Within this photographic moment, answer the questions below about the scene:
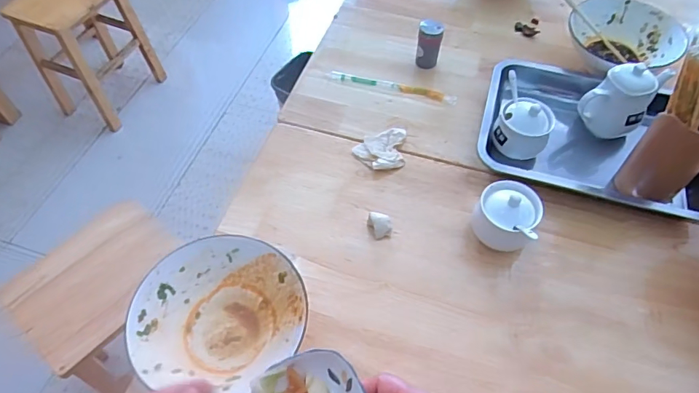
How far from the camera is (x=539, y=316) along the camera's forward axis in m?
0.629

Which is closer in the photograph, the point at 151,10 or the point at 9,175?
the point at 9,175

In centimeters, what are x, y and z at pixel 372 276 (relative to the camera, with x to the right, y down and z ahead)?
(3.2, 11.2, 65.5)

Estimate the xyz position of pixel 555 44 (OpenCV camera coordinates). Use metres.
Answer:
(0.405, -0.301, 0.930)

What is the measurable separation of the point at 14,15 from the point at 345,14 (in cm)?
118.7

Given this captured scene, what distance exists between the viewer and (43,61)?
1.686 meters

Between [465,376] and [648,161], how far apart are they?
412 millimetres

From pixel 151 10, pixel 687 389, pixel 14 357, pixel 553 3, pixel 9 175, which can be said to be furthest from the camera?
pixel 151 10

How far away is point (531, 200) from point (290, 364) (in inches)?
16.25

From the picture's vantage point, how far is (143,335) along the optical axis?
1.789 ft

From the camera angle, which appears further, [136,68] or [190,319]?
[136,68]

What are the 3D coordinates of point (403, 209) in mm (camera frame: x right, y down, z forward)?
(84, 20, 727)

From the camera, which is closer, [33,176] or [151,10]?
[33,176]

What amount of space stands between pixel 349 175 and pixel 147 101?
1530 millimetres

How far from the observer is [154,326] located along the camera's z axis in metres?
0.560

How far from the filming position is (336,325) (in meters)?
0.609

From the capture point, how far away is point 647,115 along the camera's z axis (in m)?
0.767

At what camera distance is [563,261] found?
676 mm

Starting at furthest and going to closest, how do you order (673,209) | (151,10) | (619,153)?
(151,10) > (619,153) > (673,209)

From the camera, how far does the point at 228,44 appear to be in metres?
2.764

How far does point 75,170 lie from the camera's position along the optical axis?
1745 millimetres

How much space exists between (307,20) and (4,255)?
61.85 inches

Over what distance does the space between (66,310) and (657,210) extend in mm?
1111
